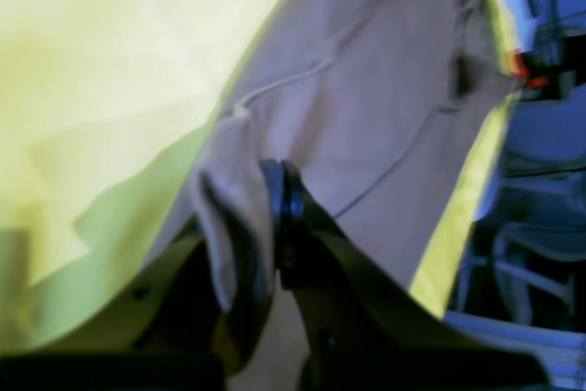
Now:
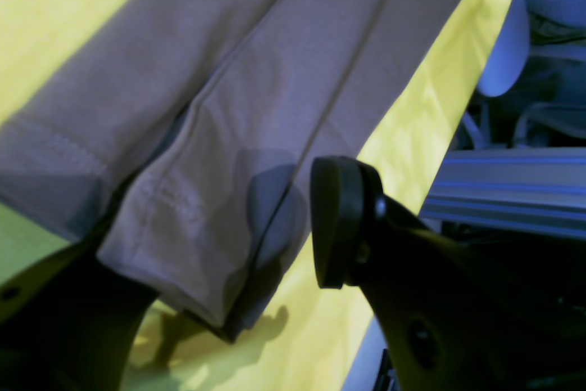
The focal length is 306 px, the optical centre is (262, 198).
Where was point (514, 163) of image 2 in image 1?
[502, 333]
